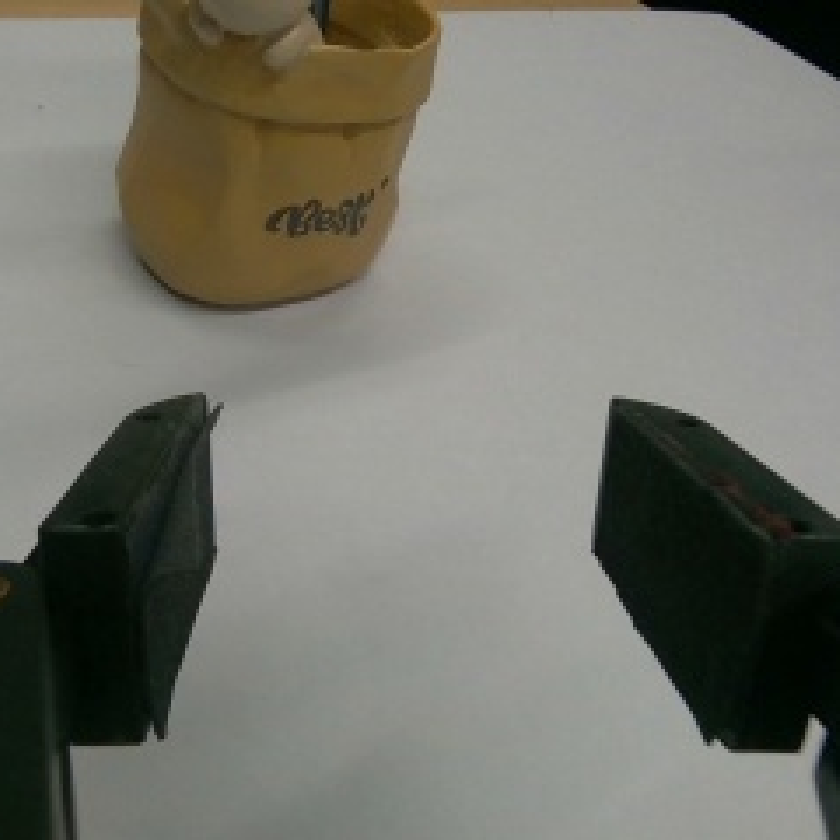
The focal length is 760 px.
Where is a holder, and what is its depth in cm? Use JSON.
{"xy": [281, 148], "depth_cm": 19.0}
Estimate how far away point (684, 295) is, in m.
0.29
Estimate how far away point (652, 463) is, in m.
0.09
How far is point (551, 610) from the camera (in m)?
0.18
